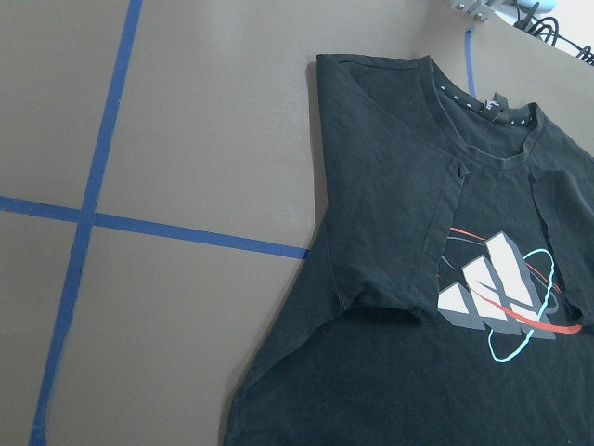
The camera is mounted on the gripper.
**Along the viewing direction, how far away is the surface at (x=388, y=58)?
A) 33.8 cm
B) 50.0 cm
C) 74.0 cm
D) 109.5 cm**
B) 50.0 cm

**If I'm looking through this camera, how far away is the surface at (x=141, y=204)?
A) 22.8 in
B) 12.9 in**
B) 12.9 in

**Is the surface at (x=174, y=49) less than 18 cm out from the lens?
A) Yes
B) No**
B) No

